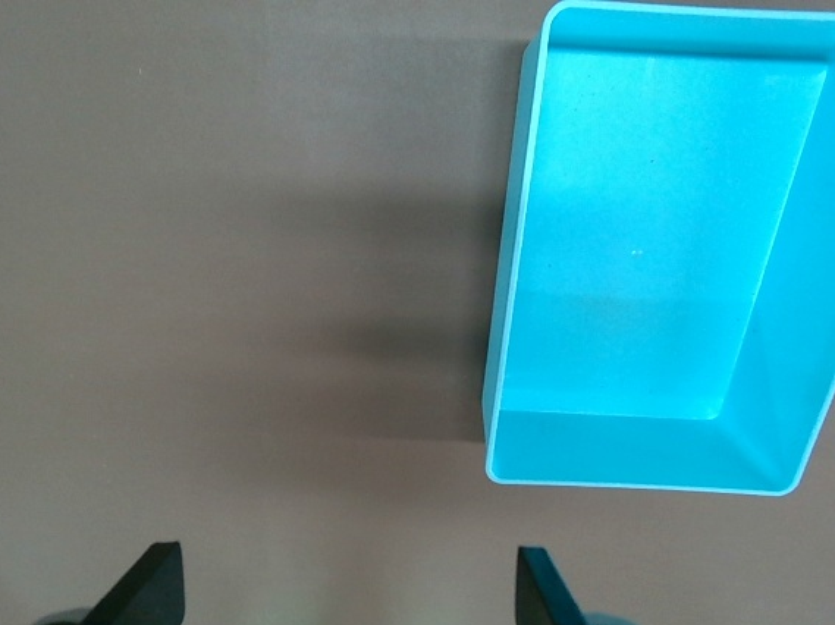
### Euclidean distance, fingertips → the box located at (x=507, y=292) in centimeters? Round it.
around 27 cm

